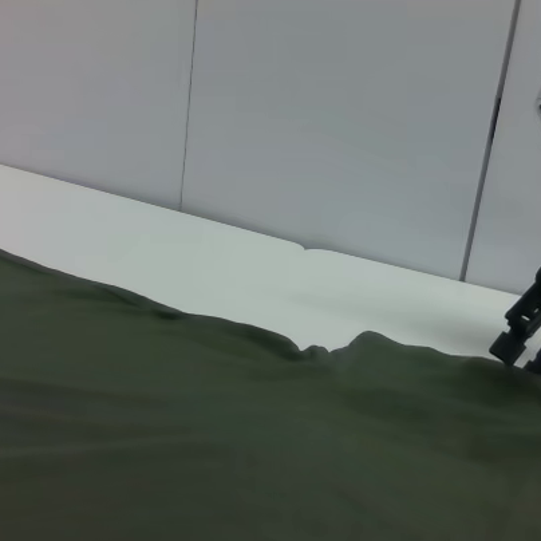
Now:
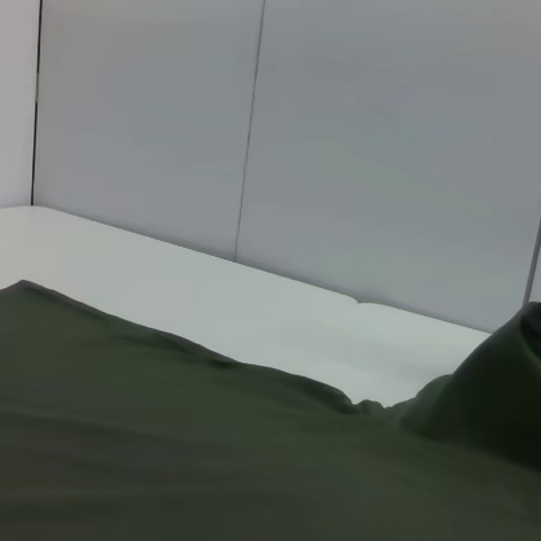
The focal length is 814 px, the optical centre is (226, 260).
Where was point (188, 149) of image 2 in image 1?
[128, 96]
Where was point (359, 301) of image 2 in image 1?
[306, 248]
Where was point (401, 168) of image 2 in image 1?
[345, 111]
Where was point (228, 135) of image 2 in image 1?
[169, 81]
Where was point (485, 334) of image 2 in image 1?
[430, 276]
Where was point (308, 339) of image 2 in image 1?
[255, 287]
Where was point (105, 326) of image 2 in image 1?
[46, 280]
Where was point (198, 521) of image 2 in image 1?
[144, 475]
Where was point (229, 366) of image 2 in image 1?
[175, 317]
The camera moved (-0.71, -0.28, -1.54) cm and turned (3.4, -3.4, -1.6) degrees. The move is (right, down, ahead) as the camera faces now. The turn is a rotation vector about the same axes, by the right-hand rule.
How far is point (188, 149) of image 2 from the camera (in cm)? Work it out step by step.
Same point in image 1: (128, 96)
Lens distortion: small
Corrected for the turn = (128, 96) rotated by (-3.4, 3.4, 1.6) degrees = (181, 144)
Parallax in x = 181 − 188 = -7 px, too small to triangulate
Estimated depth ≈ 109.0 cm
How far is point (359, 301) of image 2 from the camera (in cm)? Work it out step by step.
Same point in image 1: (306, 248)
Lens distortion: small
Corrected for the turn = (306, 248) rotated by (-3.4, 3.4, 1.6) degrees = (355, 299)
Parallax in x = 355 − 359 = -4 px, too small to triangulate
Estimated depth ≈ 98.2 cm
